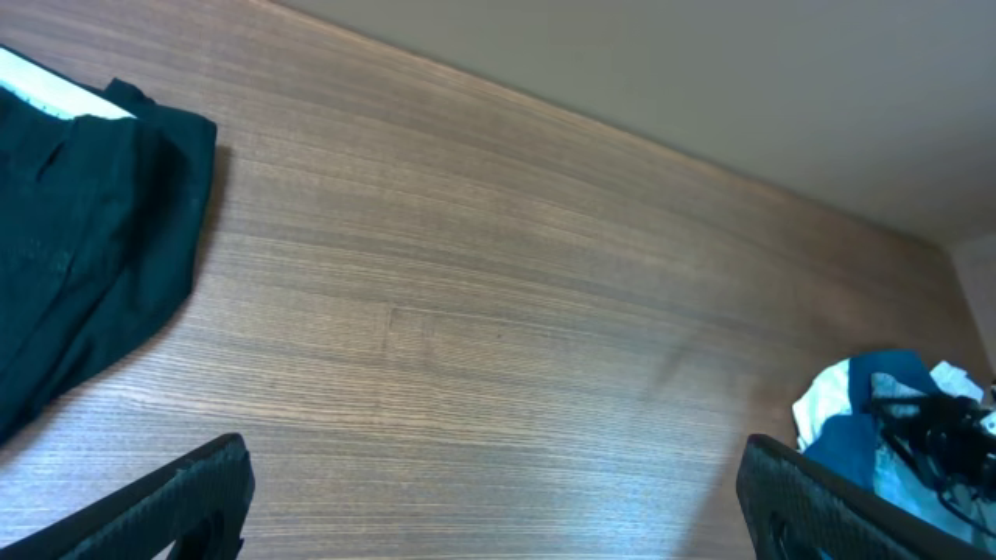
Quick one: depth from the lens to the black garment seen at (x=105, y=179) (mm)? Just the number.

311

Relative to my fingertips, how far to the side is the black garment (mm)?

245 to the left

